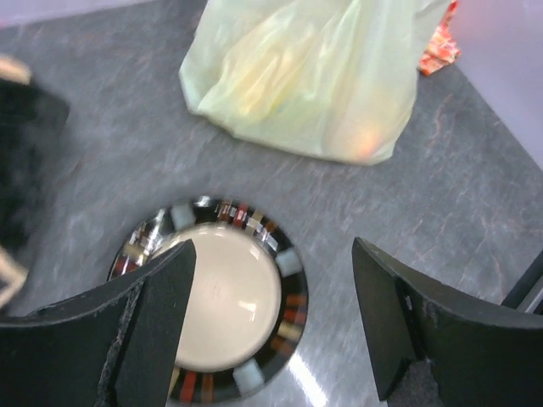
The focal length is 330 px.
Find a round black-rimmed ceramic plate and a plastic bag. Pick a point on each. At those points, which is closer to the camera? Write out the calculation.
Round black-rimmed ceramic plate: at (197, 381), depth ≈ 33.5 cm
Plastic bag: at (311, 78), depth ≈ 38.6 cm
Comparison: 33.5 < 38.6
Closer: round black-rimmed ceramic plate
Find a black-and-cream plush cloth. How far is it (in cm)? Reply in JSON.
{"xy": [32, 114], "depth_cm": 32.1}
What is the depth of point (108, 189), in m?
0.393
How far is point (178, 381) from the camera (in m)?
0.330
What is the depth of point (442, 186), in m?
0.576
